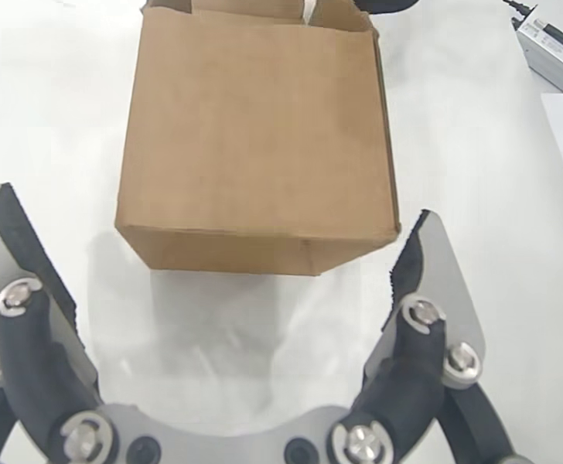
distant one of the surface at column 479, row 67, the surface at column 15, row 336: surface at column 479, row 67
the surface at column 407, row 69 z-depth (cm): 23.4
range to the surface at column 24, row 98 (cm): 17.8
